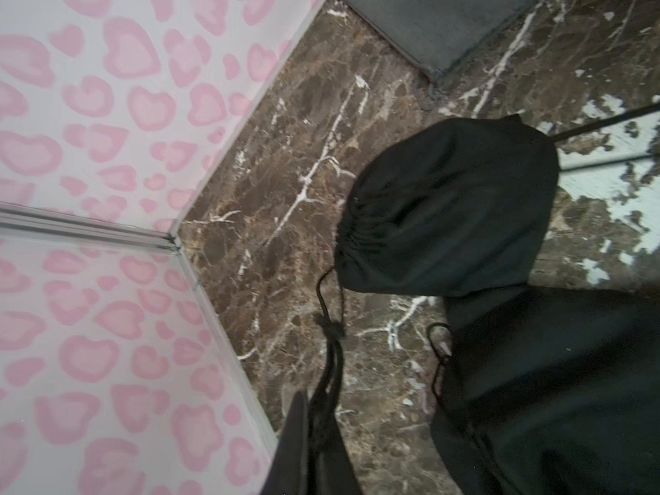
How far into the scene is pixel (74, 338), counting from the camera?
0.366 m

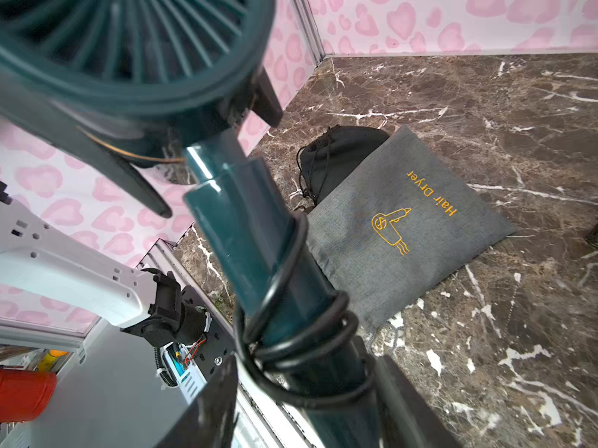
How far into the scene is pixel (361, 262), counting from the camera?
0.379 m

